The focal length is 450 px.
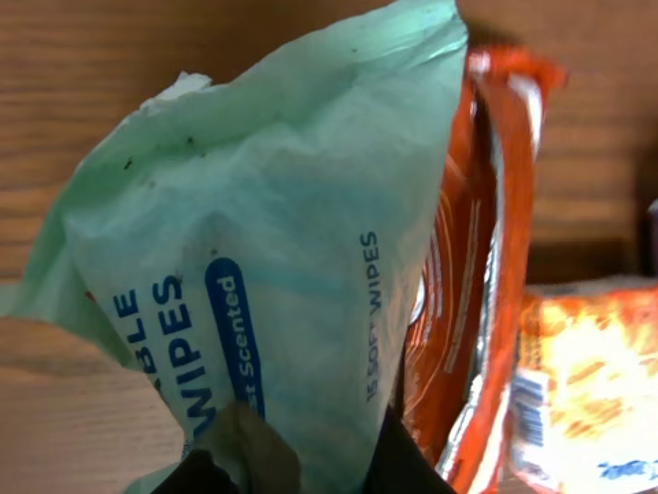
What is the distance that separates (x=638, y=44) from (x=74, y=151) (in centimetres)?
21.7

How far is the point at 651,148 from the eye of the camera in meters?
0.186

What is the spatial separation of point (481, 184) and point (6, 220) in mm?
162

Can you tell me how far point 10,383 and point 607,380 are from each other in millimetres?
209

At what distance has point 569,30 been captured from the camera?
17.7cm

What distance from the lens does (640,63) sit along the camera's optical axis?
18.2cm

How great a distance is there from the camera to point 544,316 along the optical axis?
15.2 cm

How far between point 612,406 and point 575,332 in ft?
0.101

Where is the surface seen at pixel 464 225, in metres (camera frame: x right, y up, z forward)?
(0.042, 0.007, 0.144)

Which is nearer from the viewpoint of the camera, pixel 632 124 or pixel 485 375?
pixel 485 375

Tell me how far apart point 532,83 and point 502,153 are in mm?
28

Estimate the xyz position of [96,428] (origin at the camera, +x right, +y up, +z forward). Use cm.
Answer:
(-8.7, -6.8, 15.9)

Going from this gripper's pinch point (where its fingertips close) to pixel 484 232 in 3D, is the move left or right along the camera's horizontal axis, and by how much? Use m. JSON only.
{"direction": "right", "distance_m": 0.056}

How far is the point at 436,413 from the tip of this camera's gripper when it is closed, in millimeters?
73

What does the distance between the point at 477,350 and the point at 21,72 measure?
7.06 inches

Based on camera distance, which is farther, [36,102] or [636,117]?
[636,117]

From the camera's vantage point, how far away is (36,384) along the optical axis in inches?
6.07

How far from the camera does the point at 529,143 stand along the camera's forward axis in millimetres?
146

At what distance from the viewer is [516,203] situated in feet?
0.465

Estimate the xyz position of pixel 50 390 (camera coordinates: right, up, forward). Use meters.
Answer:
(-0.102, -0.053, 0.155)

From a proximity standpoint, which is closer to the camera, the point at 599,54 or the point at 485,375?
the point at 485,375

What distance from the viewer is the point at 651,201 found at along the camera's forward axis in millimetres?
188

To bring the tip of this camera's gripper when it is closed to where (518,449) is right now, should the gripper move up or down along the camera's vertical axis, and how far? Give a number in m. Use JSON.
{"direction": "down", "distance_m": 0.039}

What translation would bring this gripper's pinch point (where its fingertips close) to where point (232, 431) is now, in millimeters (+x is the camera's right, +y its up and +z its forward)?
(-8, 4, -23)

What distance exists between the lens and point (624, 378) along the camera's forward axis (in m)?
0.155
